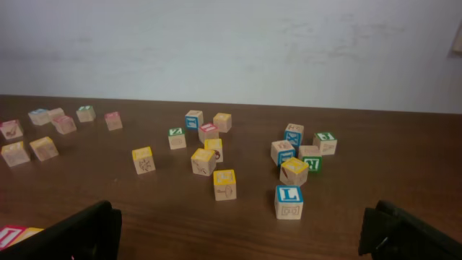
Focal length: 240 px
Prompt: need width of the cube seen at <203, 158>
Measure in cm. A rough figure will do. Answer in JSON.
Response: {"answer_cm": 4}

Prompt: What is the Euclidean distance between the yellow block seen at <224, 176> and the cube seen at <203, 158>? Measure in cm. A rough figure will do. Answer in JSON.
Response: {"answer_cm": 6}

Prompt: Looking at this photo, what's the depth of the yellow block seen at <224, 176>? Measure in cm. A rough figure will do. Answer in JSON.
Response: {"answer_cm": 34}

